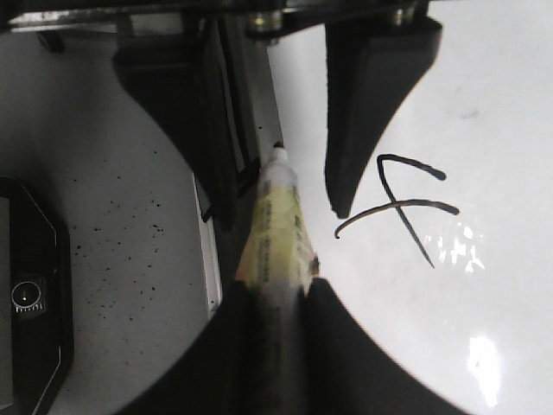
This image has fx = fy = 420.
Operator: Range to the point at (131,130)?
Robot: About 1129 mm.
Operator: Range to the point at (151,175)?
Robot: About 1116 mm.
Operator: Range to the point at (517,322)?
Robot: About 229 mm.
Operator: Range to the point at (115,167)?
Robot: About 1090 mm.
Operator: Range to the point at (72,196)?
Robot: About 1036 mm.
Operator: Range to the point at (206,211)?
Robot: About 647 mm.
